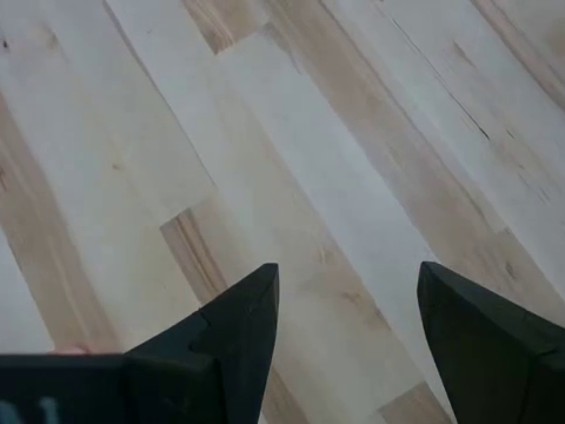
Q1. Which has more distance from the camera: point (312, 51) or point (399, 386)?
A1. point (312, 51)

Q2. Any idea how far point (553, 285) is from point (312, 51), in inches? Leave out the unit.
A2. 7.9

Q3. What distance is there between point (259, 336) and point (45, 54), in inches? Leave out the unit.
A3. 11.4

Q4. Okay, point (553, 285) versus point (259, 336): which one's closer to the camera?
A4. point (259, 336)

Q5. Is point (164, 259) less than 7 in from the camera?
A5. Nope.

